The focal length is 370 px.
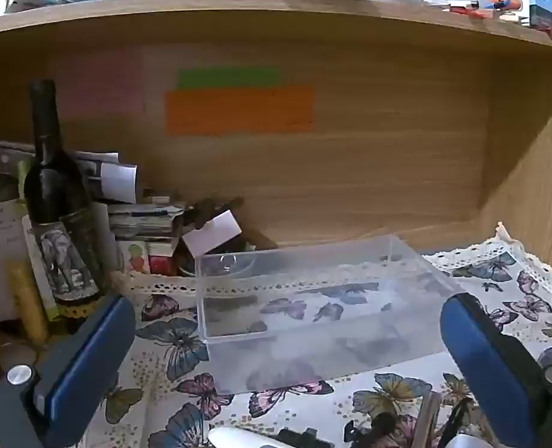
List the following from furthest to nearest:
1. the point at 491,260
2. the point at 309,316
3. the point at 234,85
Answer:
1. the point at 491,260
2. the point at 234,85
3. the point at 309,316

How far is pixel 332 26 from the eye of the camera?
0.329 m

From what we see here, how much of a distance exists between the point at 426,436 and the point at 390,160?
41.1 cm

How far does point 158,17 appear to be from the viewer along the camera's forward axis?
0.267 meters

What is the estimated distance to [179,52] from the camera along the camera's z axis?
0.446 m

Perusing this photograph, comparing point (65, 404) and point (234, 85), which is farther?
point (234, 85)

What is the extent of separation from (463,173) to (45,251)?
624 millimetres

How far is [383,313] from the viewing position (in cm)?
31.4

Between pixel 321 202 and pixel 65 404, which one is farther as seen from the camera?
pixel 321 202

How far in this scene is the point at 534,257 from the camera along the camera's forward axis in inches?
17.62

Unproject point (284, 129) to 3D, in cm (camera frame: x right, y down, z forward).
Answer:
(1.2, -13.3, 50.8)

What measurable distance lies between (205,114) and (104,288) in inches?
10.48

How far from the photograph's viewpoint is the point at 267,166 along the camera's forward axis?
524 millimetres

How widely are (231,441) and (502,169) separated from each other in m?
0.559

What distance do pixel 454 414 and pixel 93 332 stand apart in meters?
0.315

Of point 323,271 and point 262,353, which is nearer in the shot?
point 262,353

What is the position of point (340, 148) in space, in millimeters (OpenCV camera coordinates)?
(96, -111, 531)

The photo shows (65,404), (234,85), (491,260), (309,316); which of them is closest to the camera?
(65,404)

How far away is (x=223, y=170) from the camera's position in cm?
51.6

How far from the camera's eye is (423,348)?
1.139ft

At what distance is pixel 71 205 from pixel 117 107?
0.200 meters

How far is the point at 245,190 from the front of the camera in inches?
20.93

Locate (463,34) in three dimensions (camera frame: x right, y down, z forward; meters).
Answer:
(0.199, -0.197, 0.315)
